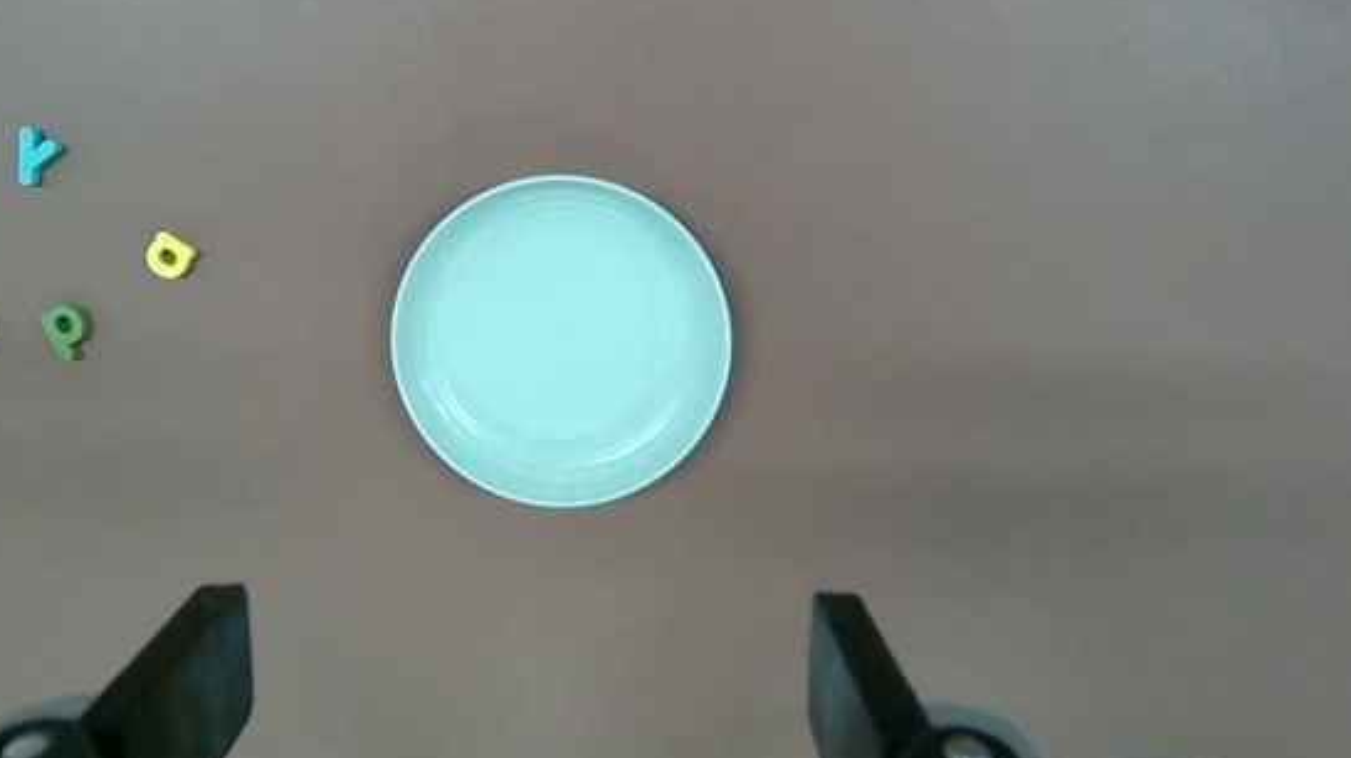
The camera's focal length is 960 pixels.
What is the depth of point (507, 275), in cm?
56.9
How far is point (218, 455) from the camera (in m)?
0.600
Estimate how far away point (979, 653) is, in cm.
60.3
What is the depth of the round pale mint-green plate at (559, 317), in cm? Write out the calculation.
Actual span: about 19.8 cm
Edge pixels: (391, 341), (729, 341)
Span in pixels = 729 - 391 = 338 px
Distance = focal length * actual span / span in pixels = 960 * 19.8 / 338 = 56.2 cm
